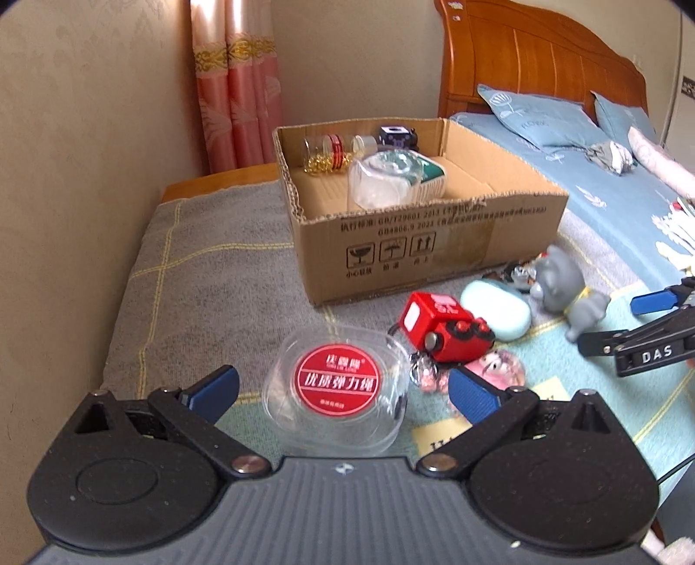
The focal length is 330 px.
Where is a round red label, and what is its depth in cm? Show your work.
Position in the image: (336, 377)
Edge pixels: (295, 388), (379, 372)
Span in pixels = sqrt((379 - 295)**2 + (388 - 372)**2) = 86 px
True span ~ 4.3 cm
Depth = focal length * true span / span in pixels = 330 * 4.3 / 86 = 16.5 cm
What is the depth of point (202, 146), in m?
0.676
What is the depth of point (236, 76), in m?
0.533
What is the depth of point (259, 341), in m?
0.220
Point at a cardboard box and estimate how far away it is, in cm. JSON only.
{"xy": [498, 212], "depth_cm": 22.7}
